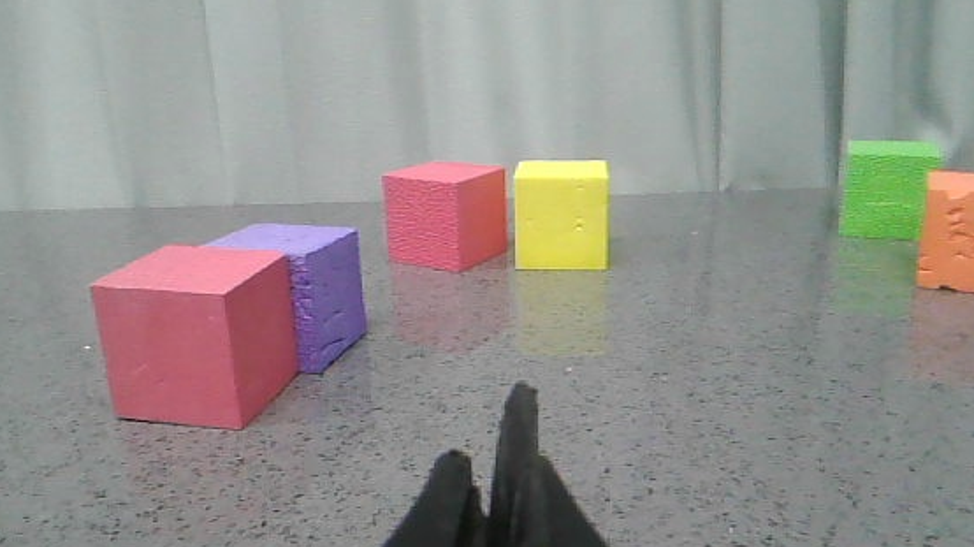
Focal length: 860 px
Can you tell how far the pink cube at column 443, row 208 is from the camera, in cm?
approx. 55.7 cm

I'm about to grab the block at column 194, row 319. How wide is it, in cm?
approx. 8.1 cm

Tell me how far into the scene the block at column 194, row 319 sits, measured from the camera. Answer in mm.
approx. 348 mm

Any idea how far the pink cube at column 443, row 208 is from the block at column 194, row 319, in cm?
approx. 23.7 cm

